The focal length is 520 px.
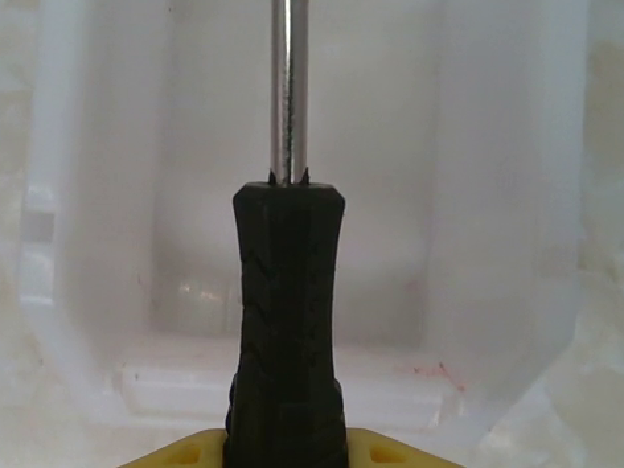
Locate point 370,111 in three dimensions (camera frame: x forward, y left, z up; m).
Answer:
(0.194, -0.021, 0.044)

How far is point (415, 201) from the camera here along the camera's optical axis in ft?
0.633

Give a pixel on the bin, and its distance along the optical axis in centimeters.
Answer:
(78, 242), 11.6 centimeters

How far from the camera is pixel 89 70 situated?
4.53 inches

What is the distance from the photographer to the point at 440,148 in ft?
0.639

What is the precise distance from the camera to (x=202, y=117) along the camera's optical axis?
0.190 metres

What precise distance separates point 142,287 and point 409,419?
99 mm

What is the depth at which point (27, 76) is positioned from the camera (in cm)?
18.7

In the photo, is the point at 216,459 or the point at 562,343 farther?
the point at 562,343

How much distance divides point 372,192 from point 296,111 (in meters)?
0.119

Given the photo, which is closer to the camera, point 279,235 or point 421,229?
point 279,235

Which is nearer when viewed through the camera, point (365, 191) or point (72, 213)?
point (72, 213)

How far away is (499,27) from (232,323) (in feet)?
0.415

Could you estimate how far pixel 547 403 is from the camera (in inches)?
7.63

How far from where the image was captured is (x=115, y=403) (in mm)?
142

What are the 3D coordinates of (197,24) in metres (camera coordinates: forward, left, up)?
(0.192, 0.042, 0.077)

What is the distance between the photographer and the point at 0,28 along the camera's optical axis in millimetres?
187

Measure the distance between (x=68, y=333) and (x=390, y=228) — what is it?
0.383 ft
